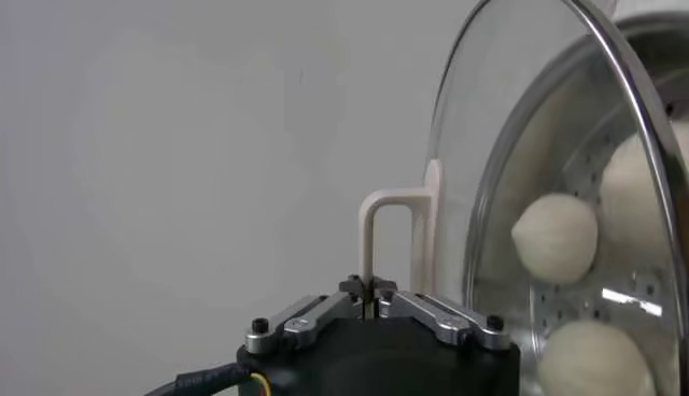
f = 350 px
Tell me how far into the scene pixel column 66, row 223 sits, measured from the camera. Reply in plain English. -> Roughly 22.3 inches from the viewpoint.
Report the point-to-point distance between pixel column 581, row 347 and pixel column 350, row 31. Reply in plain English. -> ~18.5 inches
am i right that pixel column 117, row 369 is further from camera than pixel column 112, row 58
Return a boolean. -> True
So how far away from us is pixel column 201, row 99 in this picture? Reply in plain English. -> 21.0 inches or so.
